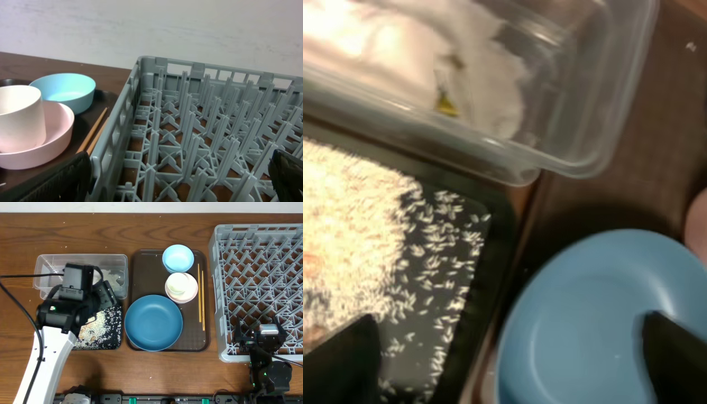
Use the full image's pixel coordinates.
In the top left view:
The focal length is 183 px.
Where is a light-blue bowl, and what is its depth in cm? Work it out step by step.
Pixel: (63, 89)
Endpoints: (43, 77), (92, 100)
Size in pixels = sqrt((92 - 43)^2 + (100 - 77)^2) = 54 px
Actual size ≈ 11.7 cm
Distance from the camera = focal length * actual size / size in pixels = 183 * 11.7 / 54 = 39.6 cm
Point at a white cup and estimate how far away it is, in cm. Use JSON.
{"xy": [19, 117], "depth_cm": 22.6}
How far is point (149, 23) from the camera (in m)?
0.54
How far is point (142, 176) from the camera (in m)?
0.26
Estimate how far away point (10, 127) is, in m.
0.22
